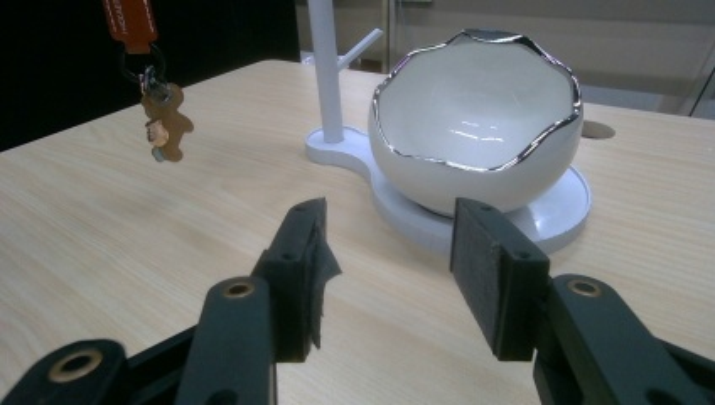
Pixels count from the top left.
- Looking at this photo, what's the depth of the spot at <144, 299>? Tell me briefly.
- Around 22.6 centimetres.
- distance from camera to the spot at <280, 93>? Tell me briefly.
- I'd estimate 52.0 centimetres.
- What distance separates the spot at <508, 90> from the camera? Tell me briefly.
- It's roughly 26.8 centimetres from the lens.
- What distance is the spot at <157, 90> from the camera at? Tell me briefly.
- The spot at <157, 90> sits about 24.4 centimetres away.
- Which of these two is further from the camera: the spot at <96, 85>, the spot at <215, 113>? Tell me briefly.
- That would be the spot at <96, 85>.
